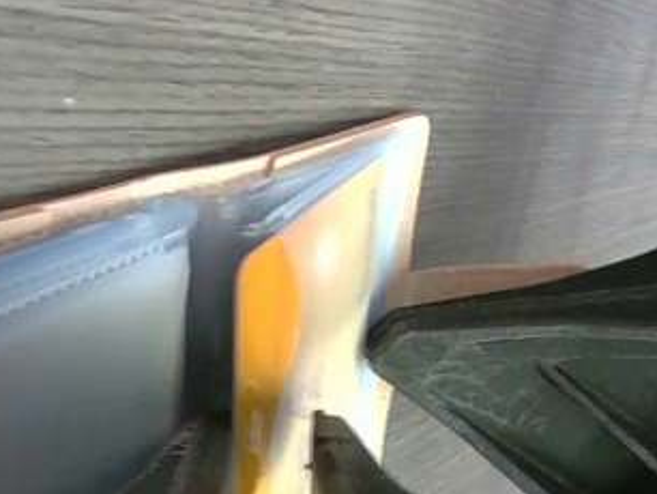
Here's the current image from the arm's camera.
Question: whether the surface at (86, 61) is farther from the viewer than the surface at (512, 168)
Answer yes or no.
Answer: No.

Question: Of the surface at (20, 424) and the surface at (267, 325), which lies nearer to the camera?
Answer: surface at (20, 424)

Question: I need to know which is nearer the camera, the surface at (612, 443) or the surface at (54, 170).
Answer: surface at (54, 170)

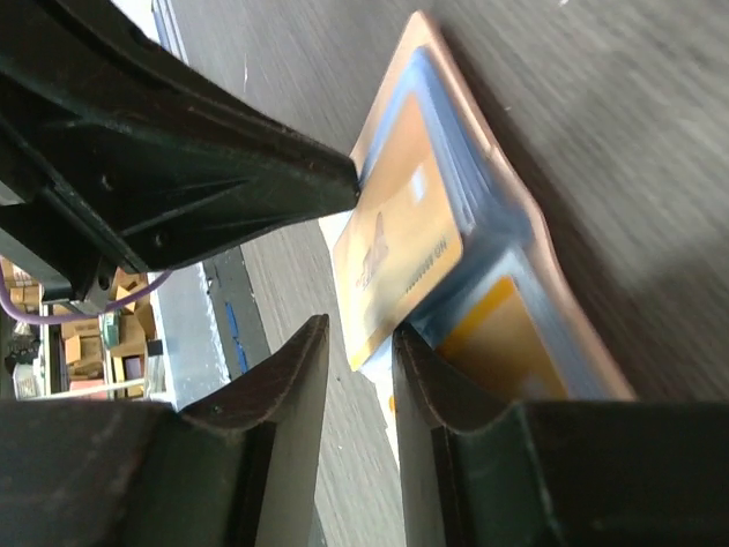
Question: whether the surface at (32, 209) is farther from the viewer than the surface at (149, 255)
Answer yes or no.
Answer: No.

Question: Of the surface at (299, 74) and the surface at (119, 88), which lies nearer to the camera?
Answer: surface at (119, 88)

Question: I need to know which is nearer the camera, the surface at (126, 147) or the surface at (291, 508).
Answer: surface at (291, 508)

